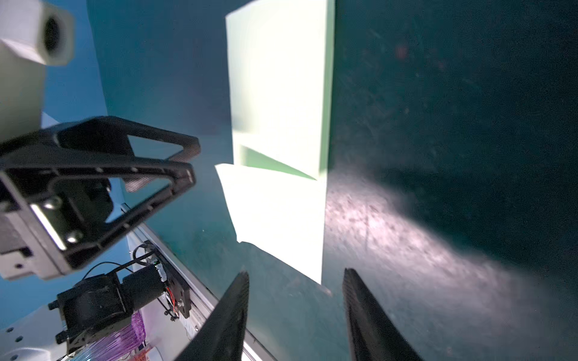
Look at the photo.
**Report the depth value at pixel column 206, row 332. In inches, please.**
Around 2.4 inches.

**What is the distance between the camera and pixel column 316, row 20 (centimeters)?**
Around 12.7 centimeters.

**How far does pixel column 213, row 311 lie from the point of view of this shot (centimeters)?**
Around 6.8 centimeters.

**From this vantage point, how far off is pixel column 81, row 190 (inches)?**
Around 4.5 inches.

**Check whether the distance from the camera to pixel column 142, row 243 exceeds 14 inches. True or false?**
True.

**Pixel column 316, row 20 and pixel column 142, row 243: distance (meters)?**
Around 0.595 meters.

